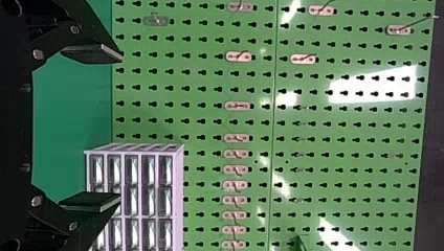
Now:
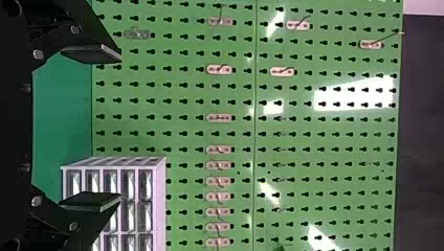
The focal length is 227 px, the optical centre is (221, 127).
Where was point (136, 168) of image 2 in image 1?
[156, 154]
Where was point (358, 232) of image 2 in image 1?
[377, 225]
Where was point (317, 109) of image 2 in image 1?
[339, 98]
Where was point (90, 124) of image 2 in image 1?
[110, 111]
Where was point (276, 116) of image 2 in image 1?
[296, 105]
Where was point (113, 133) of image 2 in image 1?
[132, 120]
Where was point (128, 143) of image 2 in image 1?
[147, 130]
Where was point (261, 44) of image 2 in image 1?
[281, 30]
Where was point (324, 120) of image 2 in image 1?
[345, 110]
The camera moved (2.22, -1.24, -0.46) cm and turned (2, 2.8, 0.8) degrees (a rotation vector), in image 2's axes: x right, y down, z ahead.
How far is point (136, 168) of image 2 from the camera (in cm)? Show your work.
Same point in image 1: (156, 154)
Lens distortion: small
With the camera's turn undone = (156, 154) rotated by (-2, -2.8, -0.8) degrees = (144, 164)
Shift in x = 144 - 136 = 8 px, too small to triangulate
Estimated depth: about 54.1 cm
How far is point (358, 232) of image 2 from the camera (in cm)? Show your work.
Same point in image 1: (377, 225)
Lens distortion: small
With the camera's turn undone = (377, 225) rotated by (-2, -2.8, -0.8) degrees = (365, 229)
Shift in x = 365 - 358 = 7 px, too small to triangulate
Estimated depth: about 75.8 cm
